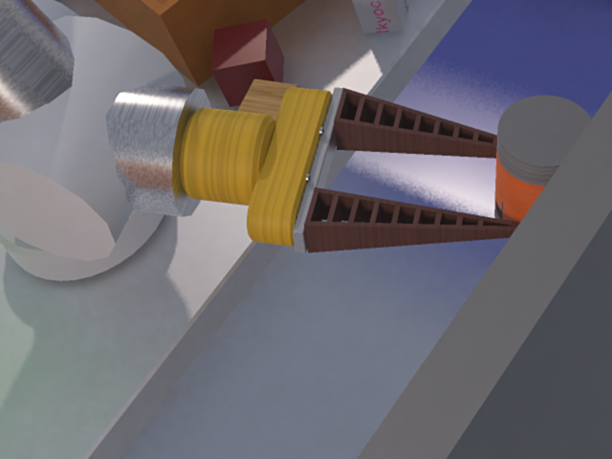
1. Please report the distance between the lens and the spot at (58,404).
Estimated at 81.3 centimetres.
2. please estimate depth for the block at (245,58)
88.7 centimetres or so.
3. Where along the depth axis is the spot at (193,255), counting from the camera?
Looks like 85.1 centimetres.
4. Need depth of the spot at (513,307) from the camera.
33.4 centimetres, roughly.
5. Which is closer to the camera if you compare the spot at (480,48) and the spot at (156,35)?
The spot at (156,35) is the nearer one.
